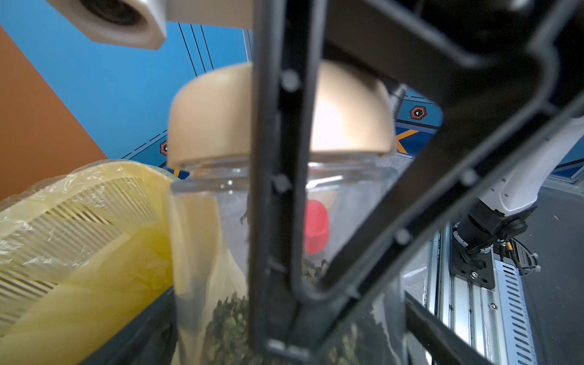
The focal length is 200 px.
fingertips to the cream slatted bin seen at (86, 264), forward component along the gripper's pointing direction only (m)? Estimated 0.123m.
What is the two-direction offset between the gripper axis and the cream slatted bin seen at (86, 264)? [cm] Go 25.3cm left and 11.9cm down.
